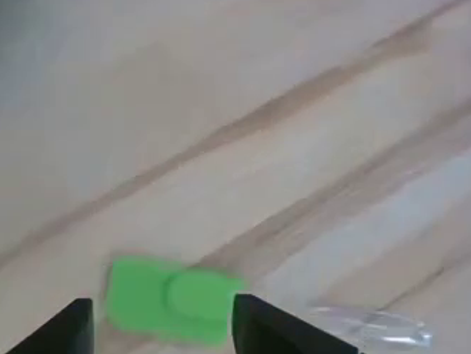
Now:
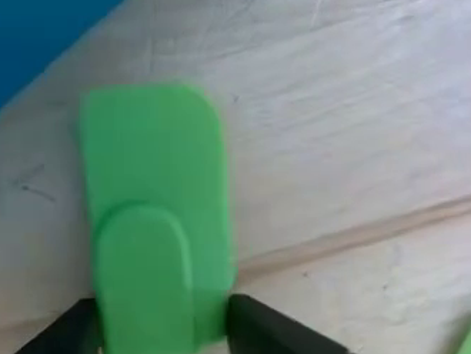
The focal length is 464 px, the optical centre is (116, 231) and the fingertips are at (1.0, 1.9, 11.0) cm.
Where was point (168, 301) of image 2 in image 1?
out of view
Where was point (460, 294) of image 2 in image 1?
[107, 250]
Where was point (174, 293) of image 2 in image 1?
out of view
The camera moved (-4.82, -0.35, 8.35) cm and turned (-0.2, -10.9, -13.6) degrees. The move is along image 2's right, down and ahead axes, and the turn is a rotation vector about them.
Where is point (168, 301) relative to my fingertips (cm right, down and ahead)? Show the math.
Match in image 1: out of view, so can't triangulate
Estimated depth ≈ 9.2 cm
Right of the camera = (x - centre x) × depth / focal length = (168 - 116) × 9.2 / 464 = 1.0 cm
Down from the camera = (y - centre y) × depth / focal length = (301 - 231) × 9.2 / 464 = 1.4 cm
Offset = (right, down, depth) - fingertips = (1.0, 1.4, 9.2) - (1.0, 1.9, 11.0) = (0.0, -0.5, -1.8) cm
Is that point where the fingertips would close? maybe
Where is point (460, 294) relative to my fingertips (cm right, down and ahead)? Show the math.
Match in image 1: (107, 250)
Lens distortion: small
Without the rotation = (107, 250) rotated by (0.2, 10.9, 13.6) degrees = (191, 257)
Shift in x = 191 - 460 = -269 px
Pixels from centre = 191 - 116 = 75 px
Depth = (focal length × move right - pixels from centre × move ahead) / shift = (464 × (-4.82) - 75 × 8.35) / (-269) = (-2236.48 - 626.25) / (-269) = -2862.73 / (-269) = 10.6 cm
Right of the camera = (x - centre x) × depth / focal length = (460 - 116) × 10.6 / 464 = 7.9 cm
Down from the camera = (y - centre y) × depth / focal length = (294 - 231) × 10.6 / 464 = 1.4 cm
Offset = (right, down, depth) - fingertips = (7.9, 1.4, 10.6) - (1.0, 1.9, 11.0) = (6.9, -0.5, -0.4) cm
Is that point where the fingertips would close? no
